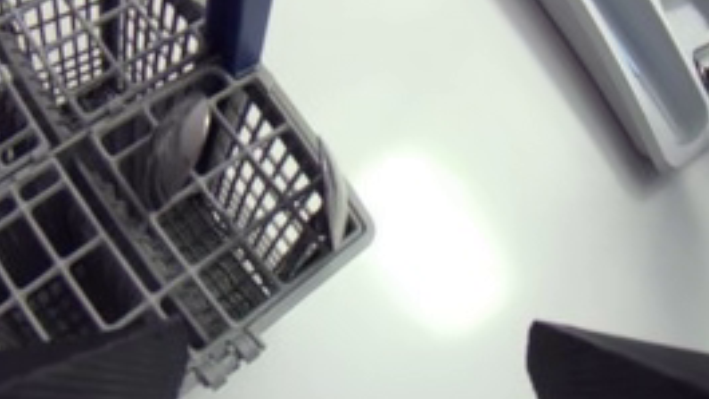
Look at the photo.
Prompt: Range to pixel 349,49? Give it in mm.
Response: 349

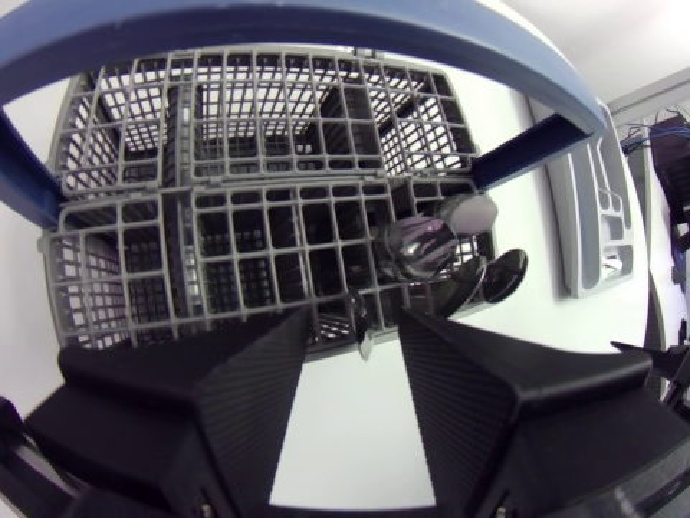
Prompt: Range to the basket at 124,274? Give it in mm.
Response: 102

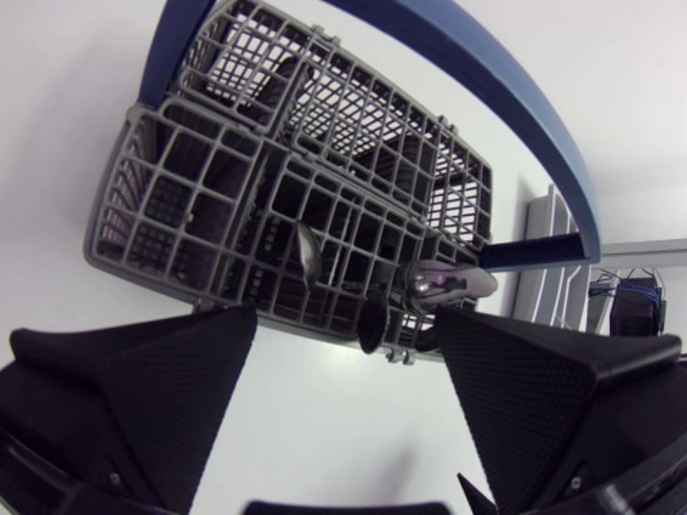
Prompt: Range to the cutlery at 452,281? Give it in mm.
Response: 159

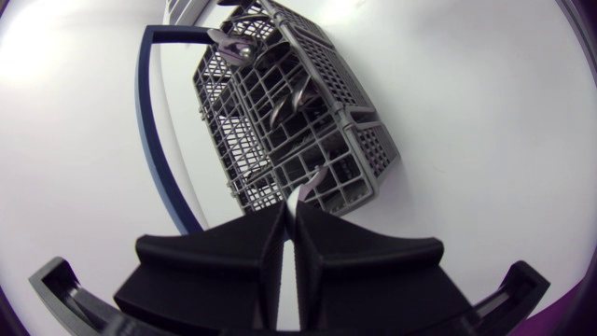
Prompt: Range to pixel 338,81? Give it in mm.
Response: 177

